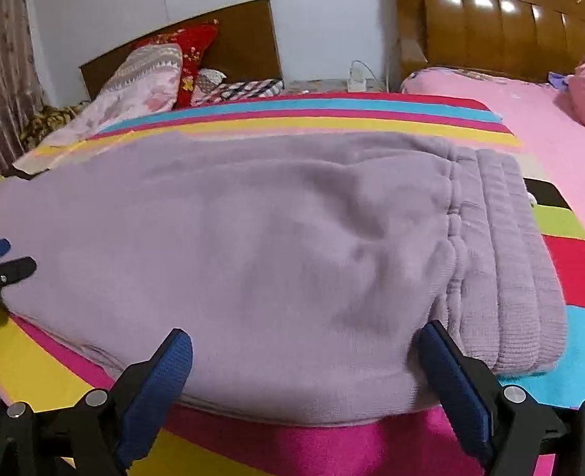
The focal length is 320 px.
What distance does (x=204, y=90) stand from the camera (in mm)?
1455

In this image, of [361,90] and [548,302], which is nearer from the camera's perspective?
[548,302]

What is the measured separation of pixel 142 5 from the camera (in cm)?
141.3

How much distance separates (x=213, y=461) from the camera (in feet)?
0.330

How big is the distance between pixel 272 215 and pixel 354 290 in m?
0.081

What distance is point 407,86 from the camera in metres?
1.039

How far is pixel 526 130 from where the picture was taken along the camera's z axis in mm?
562

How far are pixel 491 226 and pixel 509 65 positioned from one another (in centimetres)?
144.4

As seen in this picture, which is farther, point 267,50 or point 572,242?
point 267,50

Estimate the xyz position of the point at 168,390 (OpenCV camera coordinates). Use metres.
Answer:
(-0.039, 0.047, 0.087)

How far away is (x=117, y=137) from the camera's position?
507 millimetres

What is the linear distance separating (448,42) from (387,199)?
4.491 feet

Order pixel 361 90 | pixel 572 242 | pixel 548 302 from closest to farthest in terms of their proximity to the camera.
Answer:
1. pixel 548 302
2. pixel 572 242
3. pixel 361 90

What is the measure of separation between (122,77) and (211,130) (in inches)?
54.22

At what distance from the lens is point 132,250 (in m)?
0.206

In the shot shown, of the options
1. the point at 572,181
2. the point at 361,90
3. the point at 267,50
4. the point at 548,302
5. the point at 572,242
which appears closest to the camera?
the point at 548,302

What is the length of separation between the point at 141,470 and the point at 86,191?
30.9 centimetres

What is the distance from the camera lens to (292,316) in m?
0.138

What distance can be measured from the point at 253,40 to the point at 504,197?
1.655 meters

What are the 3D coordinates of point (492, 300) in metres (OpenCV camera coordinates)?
(0.083, 0.025, 0.113)

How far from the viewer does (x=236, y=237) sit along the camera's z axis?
0.189 metres

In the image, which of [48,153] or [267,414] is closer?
[267,414]

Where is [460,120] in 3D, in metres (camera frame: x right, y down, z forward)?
(0.214, -0.154, 0.354)
